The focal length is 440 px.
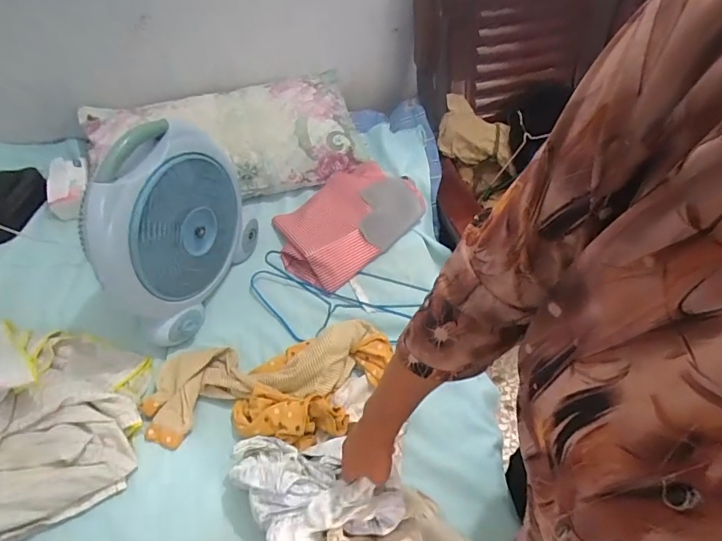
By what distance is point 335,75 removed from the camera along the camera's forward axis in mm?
1260

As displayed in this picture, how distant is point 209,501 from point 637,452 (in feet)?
2.29

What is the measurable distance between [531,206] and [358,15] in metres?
0.97

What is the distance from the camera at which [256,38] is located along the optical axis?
0.96 m

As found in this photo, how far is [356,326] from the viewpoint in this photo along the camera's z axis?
2.646 feet

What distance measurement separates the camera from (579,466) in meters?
0.24

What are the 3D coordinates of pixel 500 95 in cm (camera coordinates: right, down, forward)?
(42.8, -53.7, 134.2)

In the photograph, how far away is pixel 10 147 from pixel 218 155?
2.363ft

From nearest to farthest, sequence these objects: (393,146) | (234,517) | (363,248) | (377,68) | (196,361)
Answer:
(234,517), (196,361), (363,248), (393,146), (377,68)

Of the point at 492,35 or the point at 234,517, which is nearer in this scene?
the point at 234,517

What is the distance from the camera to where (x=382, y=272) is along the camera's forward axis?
95.2 centimetres

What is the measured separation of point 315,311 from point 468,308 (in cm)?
56.8

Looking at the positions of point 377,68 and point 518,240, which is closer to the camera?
point 518,240

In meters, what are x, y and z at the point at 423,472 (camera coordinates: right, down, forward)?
(0.102, 0.333, 0.720)

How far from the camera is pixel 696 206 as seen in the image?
0.628 feet

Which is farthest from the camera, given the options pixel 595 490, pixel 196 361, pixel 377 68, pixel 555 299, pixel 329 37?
pixel 377 68

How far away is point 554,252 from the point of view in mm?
287

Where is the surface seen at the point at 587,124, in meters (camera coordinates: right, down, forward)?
(0.128, -0.082, 0.246)

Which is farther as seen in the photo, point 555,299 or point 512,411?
point 512,411

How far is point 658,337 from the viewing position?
0.21m

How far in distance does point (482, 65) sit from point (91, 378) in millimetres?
1243

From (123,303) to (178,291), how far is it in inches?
3.58

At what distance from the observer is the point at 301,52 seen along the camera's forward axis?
3.639 feet
